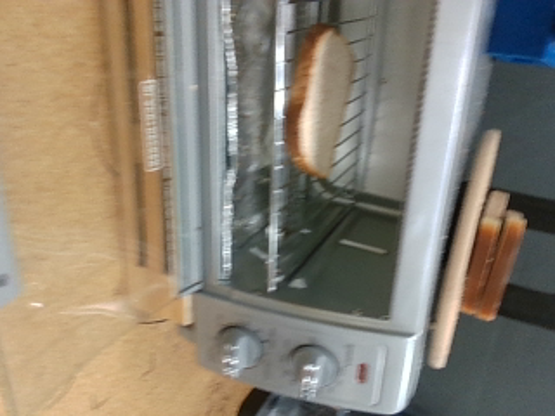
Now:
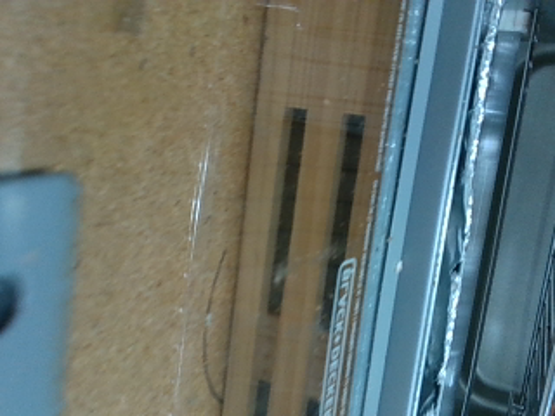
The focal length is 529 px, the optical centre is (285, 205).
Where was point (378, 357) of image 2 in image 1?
[192, 140]
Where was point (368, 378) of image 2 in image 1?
[186, 151]
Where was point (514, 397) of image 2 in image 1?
[349, 193]
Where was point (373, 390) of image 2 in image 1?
[192, 159]
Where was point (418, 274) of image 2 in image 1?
[208, 92]
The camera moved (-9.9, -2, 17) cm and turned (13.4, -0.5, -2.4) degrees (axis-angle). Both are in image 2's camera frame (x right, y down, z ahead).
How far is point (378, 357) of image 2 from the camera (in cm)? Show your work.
Match in image 1: (192, 140)
Lens distortion: small
Without the rotation = (192, 140) rotated by (-13.4, 0.5, 2.4) degrees = (197, 261)
Disparity in x = 197 - 378 = -181 px
Pixels from centre = 197 - 285 = -88 px
Depth = (focal length · move right - pixels from centre · move ahead) / disparity = (529 · (-9.9) - (-88) · 17) / (-181) = (-5237.1 - (-1496)) / (-181) = -3741.1 / (-181) = 20.7 cm
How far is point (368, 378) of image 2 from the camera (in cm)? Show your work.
Match in image 1: (186, 151)
Lens distortion: small
Without the rotation = (186, 151) rotated by (-13.4, 0.5, 2.4) degrees = (190, 271)
Disparity in x = 190 - 368 = -178 px
Pixels from centre = 190 - 285 = -95 px
Depth = (focal length · move right - pixels from centre · move ahead) / disparity = (529 · (-9.9) - (-95) · 17) / (-178) = (-5237.1 - (-1615)) / (-178) = -3622.1 / (-178) = 20.3 cm
